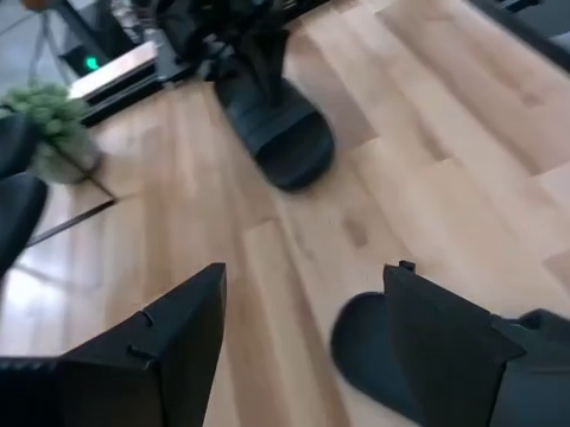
the plant at (49,113) vs the point at (368,169) farther - the plant at (49,113)
distance from camera to the point at (230,199) - 46.2 centimetres
further back: the point at (73,299) or the point at (299,255) - the point at (73,299)
the point at (188,75) distance from viewpoint - 63.9 centimetres
the point at (228,172) distance from lens - 48.9 centimetres
